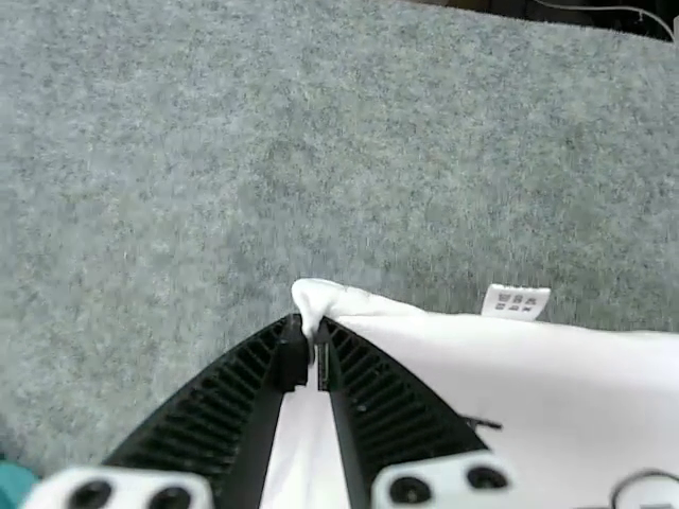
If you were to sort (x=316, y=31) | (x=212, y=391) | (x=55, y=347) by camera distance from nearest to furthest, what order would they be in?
(x=212, y=391), (x=55, y=347), (x=316, y=31)

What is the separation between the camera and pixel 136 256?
0.734ft

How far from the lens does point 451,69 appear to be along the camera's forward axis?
24.7 centimetres

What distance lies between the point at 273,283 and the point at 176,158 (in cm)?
8.0

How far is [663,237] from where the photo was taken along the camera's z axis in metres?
0.22

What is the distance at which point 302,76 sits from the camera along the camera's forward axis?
0.814 ft

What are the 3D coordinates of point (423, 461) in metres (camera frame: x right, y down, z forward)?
(0.016, 0.034, 0.078)

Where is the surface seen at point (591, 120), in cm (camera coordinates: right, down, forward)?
(13.0, -6.4, 23.8)

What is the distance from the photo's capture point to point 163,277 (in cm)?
22.1

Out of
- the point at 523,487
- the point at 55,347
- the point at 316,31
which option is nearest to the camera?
the point at 523,487

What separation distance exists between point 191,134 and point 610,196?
203 mm

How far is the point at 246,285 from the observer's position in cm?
21.9

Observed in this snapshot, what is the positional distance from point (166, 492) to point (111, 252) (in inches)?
6.88

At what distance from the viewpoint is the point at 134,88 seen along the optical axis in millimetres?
248

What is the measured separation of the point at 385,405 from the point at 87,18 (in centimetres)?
26.7

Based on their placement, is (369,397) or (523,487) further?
(369,397)

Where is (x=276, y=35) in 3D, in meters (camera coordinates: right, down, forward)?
(-0.027, -0.113, 0.255)

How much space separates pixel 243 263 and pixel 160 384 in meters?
0.06

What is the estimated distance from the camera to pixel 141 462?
80mm

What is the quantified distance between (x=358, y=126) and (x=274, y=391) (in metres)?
0.16

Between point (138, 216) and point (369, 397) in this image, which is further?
point (138, 216)

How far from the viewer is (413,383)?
0.10m
